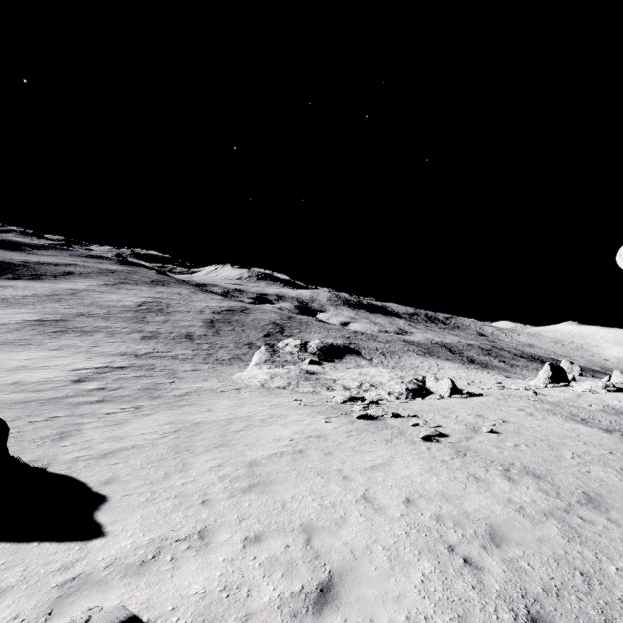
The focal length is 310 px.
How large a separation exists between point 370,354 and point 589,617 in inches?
2697

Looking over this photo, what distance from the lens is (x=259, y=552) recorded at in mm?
5969

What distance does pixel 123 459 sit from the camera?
10.5 meters

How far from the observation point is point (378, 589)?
16.7 feet

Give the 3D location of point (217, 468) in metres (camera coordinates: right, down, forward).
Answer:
(-3.02, 5.07, 10.01)

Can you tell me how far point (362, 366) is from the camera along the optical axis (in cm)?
4738

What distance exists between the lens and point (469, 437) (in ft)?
48.3

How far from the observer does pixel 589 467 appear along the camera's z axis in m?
11.3

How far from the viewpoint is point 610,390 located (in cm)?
2751

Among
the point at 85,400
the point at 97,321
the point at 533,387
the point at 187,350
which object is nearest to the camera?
the point at 85,400

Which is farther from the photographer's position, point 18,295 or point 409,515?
point 18,295

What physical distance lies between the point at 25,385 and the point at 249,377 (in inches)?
710

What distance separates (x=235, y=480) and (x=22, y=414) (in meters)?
13.1

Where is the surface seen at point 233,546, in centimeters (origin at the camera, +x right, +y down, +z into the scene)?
(-153, 464, 613)

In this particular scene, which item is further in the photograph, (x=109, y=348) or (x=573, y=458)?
(x=109, y=348)

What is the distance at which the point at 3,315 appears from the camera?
53.6 metres

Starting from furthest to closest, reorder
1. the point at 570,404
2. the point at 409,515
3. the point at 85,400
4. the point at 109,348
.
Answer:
1. the point at 109,348
2. the point at 570,404
3. the point at 85,400
4. the point at 409,515

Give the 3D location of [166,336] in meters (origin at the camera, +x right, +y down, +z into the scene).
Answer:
(-26.13, 4.69, 56.79)

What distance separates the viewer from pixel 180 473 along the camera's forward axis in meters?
9.53

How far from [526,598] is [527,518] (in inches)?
123

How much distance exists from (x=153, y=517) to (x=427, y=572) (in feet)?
19.3

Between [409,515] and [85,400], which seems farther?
[85,400]

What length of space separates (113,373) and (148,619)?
28.7 meters
